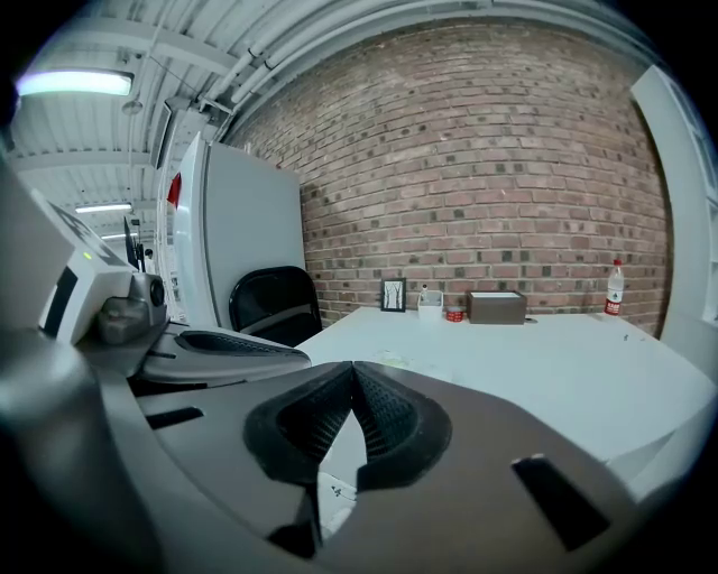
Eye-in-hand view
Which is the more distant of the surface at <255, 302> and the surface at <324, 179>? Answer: The surface at <324, 179>
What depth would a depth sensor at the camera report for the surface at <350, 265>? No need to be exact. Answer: 0.84 m
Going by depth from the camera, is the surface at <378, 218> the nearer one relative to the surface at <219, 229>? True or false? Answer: False
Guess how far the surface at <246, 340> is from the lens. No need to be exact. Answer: 0.11 m
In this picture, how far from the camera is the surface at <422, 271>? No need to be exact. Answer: 0.69 m
